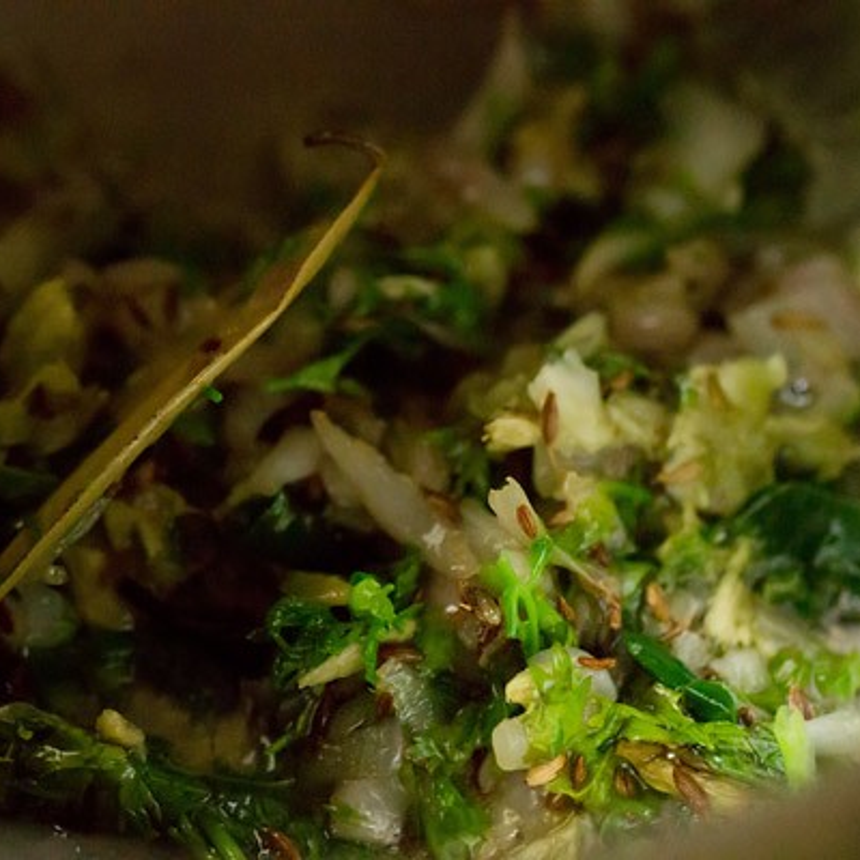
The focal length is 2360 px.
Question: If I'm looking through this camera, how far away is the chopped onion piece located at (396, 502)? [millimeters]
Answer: Estimated at 219 mm.

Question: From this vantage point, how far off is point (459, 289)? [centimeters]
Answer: Around 24.2 cm.

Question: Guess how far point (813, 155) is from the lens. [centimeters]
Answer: I'd say 26.9 cm.

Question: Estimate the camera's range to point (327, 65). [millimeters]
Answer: Its depth is about 282 mm.

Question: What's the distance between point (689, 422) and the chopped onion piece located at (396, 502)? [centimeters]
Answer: It's about 3.2 cm.

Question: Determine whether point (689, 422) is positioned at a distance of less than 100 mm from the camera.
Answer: no

